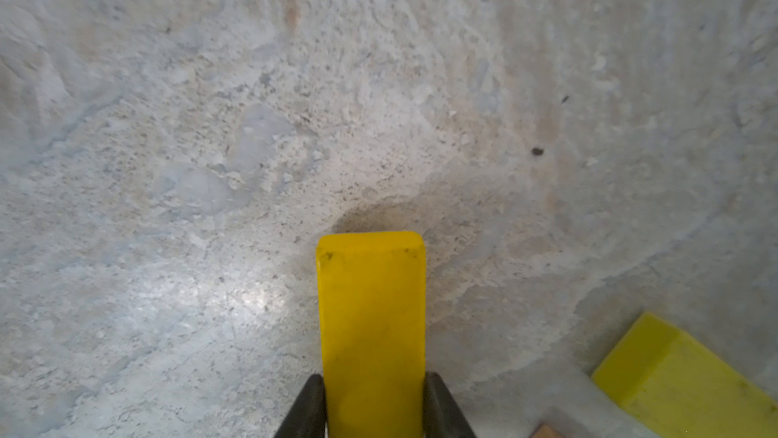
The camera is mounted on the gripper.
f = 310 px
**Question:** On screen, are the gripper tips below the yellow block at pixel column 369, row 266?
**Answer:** yes

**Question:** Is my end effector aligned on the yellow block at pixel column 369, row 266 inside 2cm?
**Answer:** no

